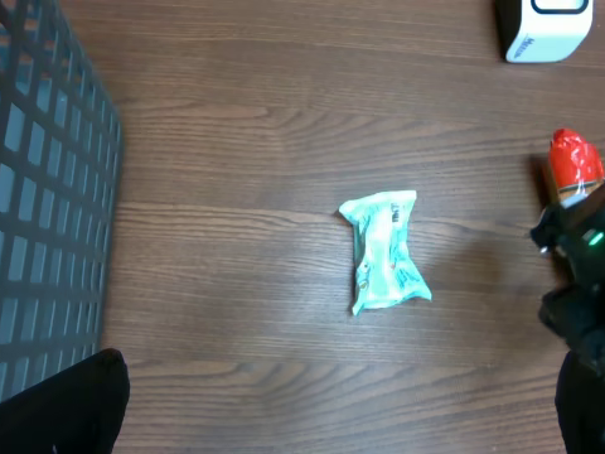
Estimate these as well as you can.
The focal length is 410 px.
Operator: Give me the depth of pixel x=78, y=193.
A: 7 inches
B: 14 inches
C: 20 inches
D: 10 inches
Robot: B
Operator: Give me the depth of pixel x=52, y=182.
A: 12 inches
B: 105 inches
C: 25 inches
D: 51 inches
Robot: A
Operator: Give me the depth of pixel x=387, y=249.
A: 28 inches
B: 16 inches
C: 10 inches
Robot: B
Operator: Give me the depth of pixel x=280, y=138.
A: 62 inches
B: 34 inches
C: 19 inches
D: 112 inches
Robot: C
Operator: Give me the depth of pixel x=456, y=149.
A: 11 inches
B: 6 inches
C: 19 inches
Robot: C
